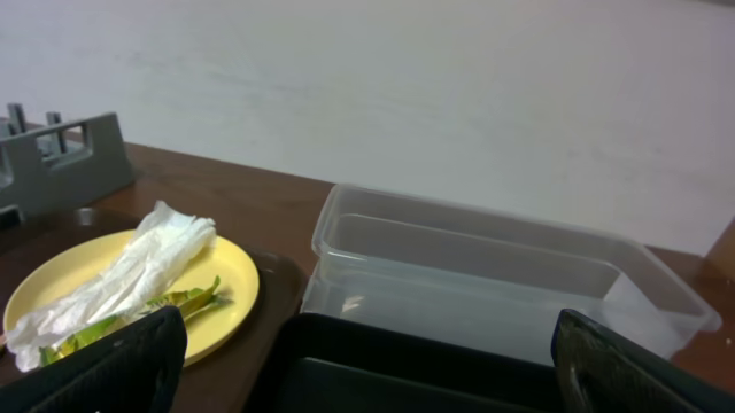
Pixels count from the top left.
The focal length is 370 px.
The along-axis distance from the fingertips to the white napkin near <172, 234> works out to 25.7 cm.
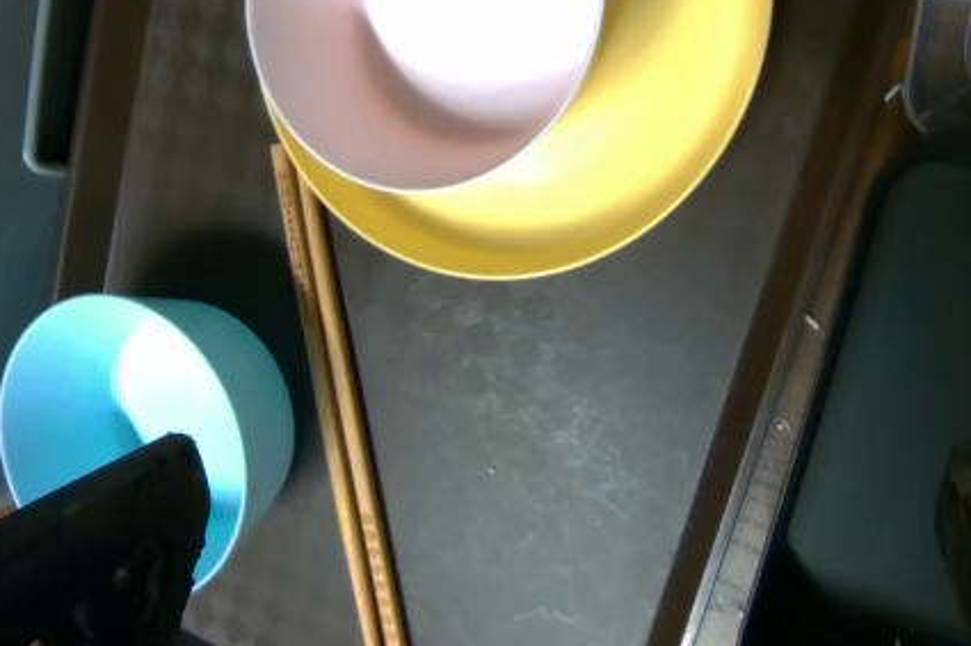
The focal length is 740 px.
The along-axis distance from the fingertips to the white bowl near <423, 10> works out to 20.5 cm.
